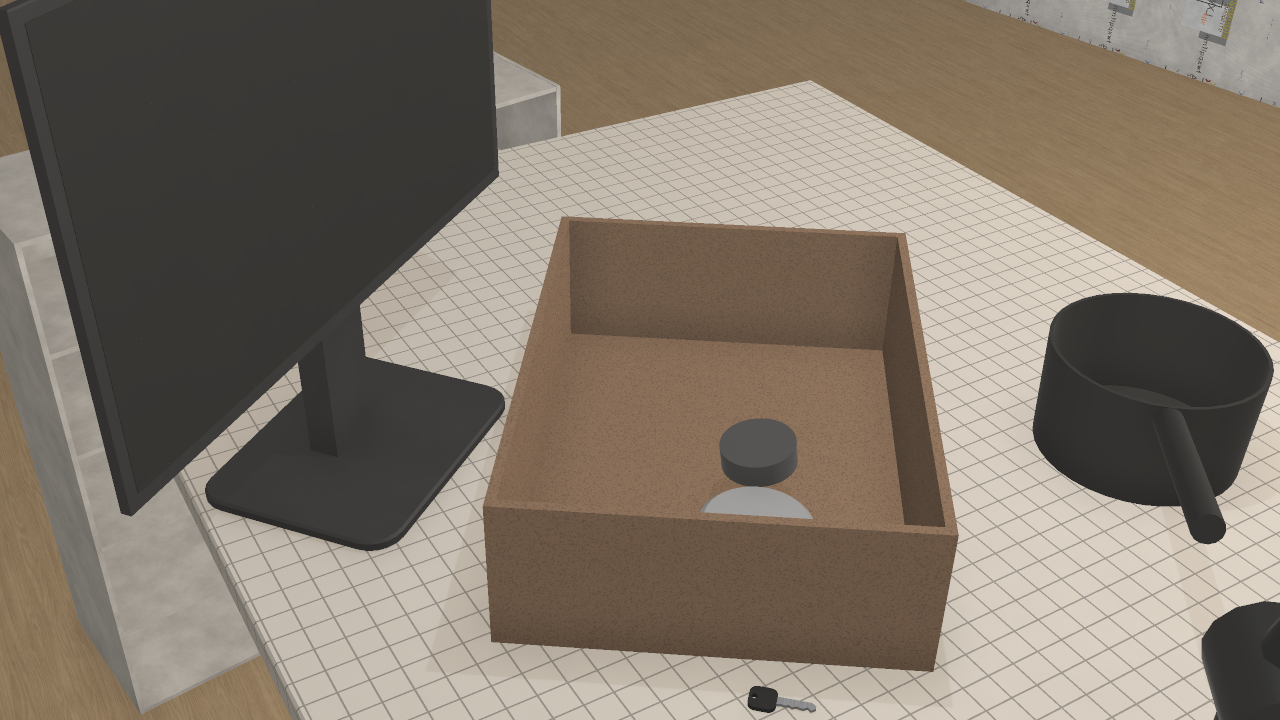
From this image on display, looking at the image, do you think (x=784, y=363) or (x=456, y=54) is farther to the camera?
(x=784, y=363)

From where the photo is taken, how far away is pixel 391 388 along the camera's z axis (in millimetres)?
1172

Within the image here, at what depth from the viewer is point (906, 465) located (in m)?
1.050

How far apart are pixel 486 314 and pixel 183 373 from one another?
0.460 m

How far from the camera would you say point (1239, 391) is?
112.2cm

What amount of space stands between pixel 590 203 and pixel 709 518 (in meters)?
0.687

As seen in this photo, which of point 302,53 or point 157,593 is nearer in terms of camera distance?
point 302,53

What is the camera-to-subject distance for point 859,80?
3.997 m

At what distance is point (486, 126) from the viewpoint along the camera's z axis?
119.7cm

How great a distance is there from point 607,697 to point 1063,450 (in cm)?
43.5

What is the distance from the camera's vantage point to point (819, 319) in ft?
4.045

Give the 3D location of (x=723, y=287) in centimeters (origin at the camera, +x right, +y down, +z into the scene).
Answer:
(7.5, -6.5, 122.3)

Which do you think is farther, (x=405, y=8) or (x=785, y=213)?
(x=785, y=213)

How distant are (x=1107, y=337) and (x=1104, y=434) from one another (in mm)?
151

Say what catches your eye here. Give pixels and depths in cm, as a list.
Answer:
- cap (758,452): 102.8 cm
- monitor (259,235): 90.6 cm

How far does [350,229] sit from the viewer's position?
101.5cm

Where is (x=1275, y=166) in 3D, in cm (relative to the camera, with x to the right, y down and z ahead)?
(164.6, -50.1, 354.7)

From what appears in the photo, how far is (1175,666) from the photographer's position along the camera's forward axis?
3.044 ft
